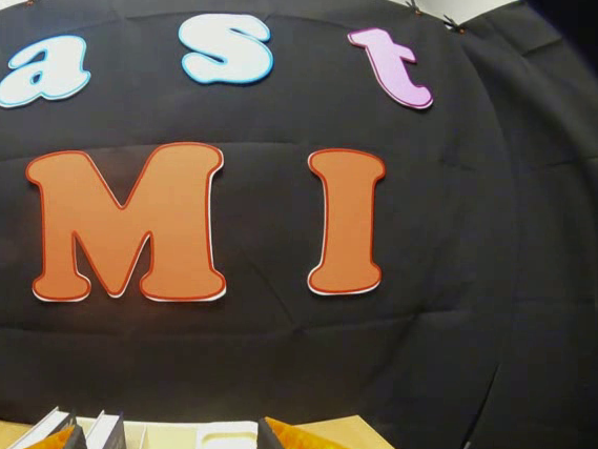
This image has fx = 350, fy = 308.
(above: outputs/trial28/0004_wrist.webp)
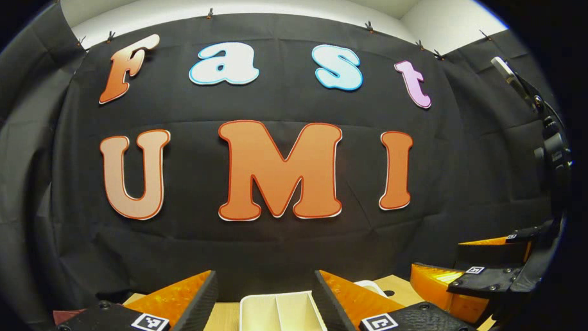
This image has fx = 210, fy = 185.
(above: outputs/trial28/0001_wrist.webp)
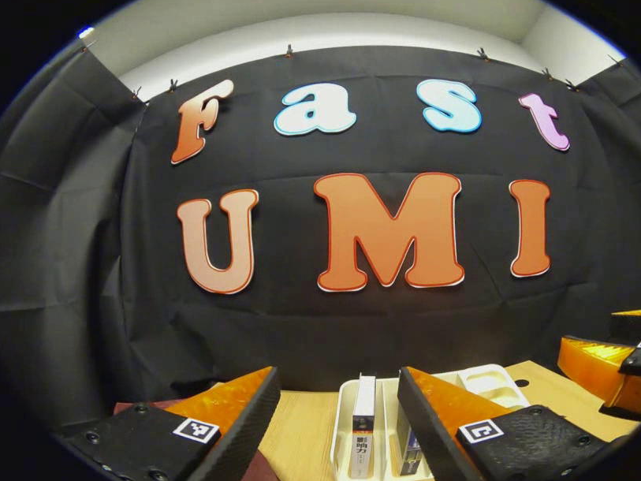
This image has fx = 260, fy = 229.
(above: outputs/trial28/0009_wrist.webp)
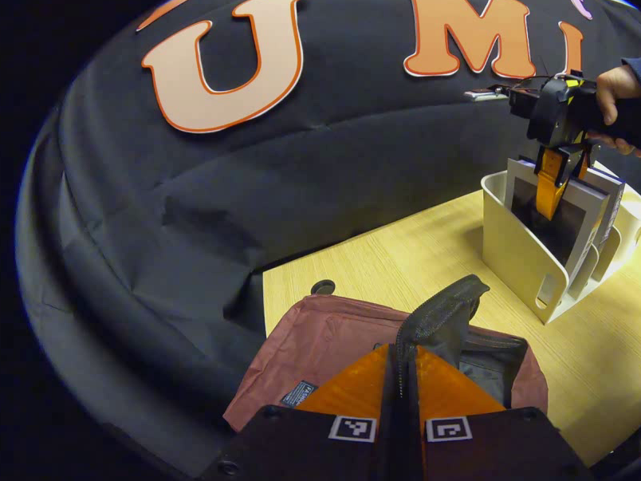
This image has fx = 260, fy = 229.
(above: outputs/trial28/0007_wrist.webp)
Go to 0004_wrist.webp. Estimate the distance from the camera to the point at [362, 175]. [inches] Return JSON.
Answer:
{"value_in": 24.9}
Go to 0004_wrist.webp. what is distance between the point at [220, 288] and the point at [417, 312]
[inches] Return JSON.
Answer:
{"value_in": 17.0}
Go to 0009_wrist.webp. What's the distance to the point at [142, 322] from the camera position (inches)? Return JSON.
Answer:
{"value_in": 26.3}
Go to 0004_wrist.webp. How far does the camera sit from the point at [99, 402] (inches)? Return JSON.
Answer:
{"value_in": 20.3}
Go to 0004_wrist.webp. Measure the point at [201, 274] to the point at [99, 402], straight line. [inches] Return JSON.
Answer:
{"value_in": 15.4}
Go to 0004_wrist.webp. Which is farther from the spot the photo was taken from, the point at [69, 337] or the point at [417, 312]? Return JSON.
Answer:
{"value": "point at [417, 312]"}
